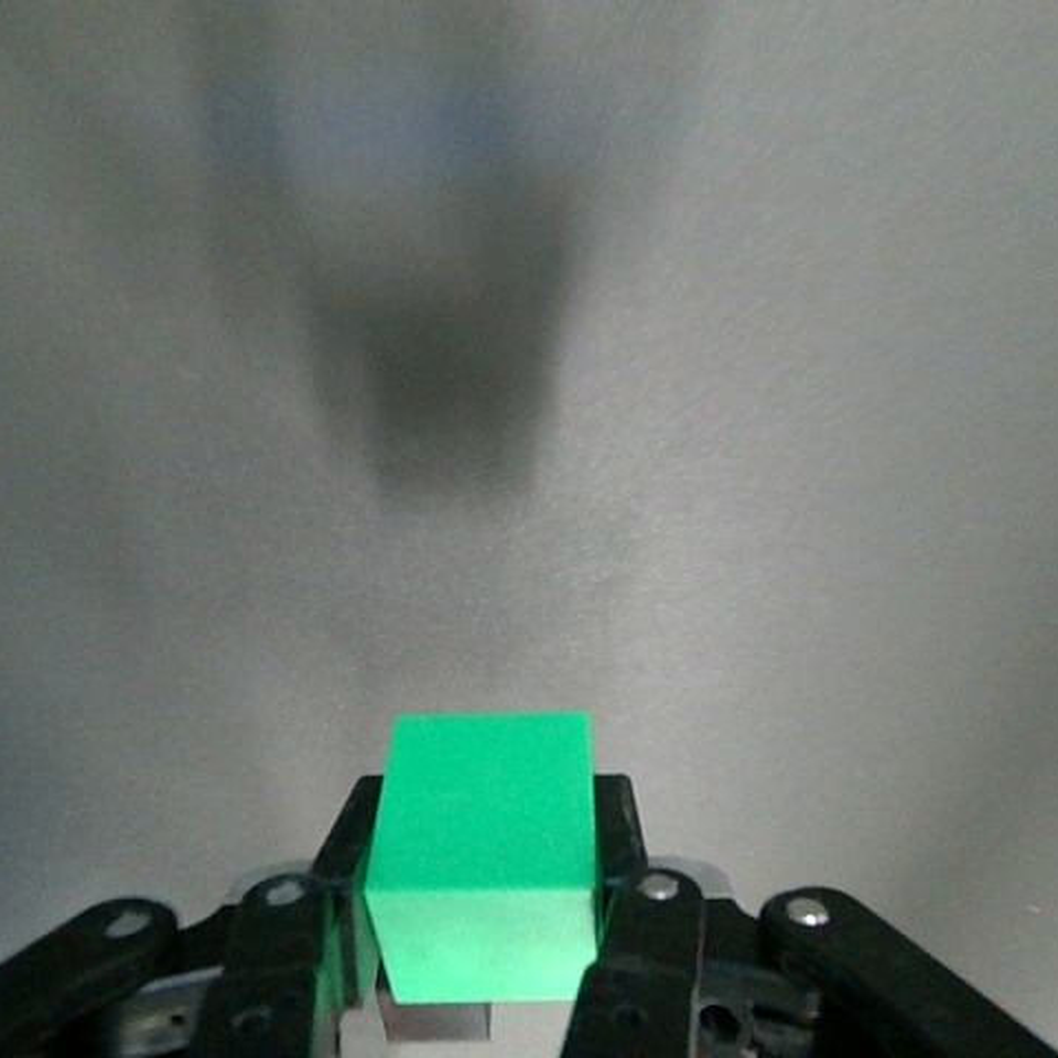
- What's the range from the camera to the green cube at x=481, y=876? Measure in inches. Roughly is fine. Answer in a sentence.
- The depth of the green cube at x=481, y=876 is 5in.
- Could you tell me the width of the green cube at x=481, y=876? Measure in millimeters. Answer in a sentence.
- The real width of the green cube at x=481, y=876 is roughly 34mm.
